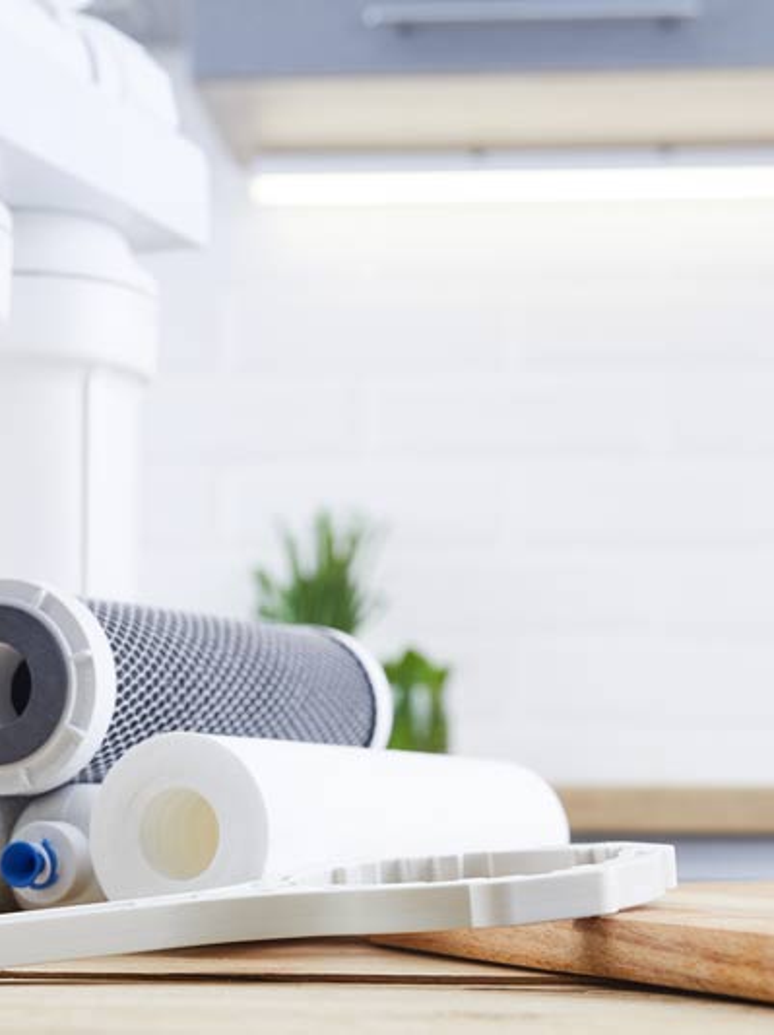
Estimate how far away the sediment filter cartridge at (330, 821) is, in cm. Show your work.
Edges: (90, 848), (555, 791)
Real size ≈ 16.7 cm
Size in the image = √((555 - 90)² + (848 - 791)²) = 468 px
Focal length ≈ 2010 px
Depth = focal length × real size / size in the image = 2010 × 16.7 / 468 = 71.7 cm
